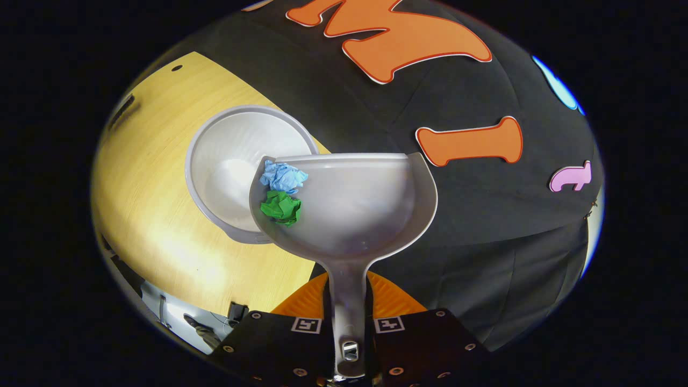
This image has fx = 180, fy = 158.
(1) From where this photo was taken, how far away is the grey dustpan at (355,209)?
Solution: The depth of the grey dustpan at (355,209) is 16.7 cm.
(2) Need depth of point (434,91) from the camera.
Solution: Point (434,91) lies at roughly 30.3 cm from the camera.
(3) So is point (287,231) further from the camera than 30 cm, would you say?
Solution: no
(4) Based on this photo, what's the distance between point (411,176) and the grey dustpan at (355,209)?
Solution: Taking depth into account, point (411,176) and the grey dustpan at (355,209) are 7.5 cm apart.
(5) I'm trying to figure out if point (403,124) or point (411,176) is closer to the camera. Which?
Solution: Of point (403,124) and point (411,176), the lower depth value goes to point (411,176).
